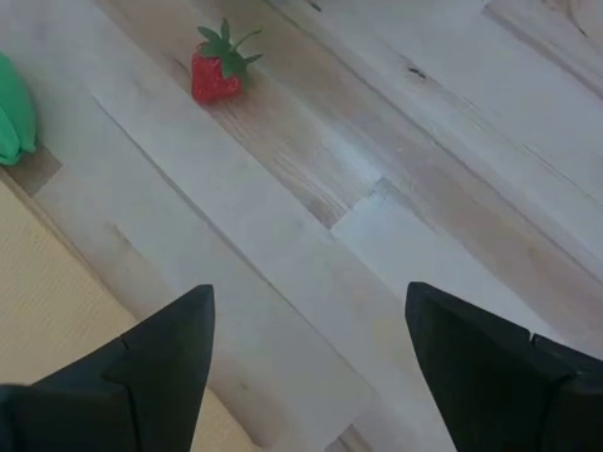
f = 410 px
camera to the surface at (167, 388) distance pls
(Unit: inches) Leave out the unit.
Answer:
2.7
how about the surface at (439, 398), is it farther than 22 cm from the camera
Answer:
no
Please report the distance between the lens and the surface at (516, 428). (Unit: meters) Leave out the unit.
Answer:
0.068
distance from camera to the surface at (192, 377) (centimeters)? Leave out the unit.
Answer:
8.3
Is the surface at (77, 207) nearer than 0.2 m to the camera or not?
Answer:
no
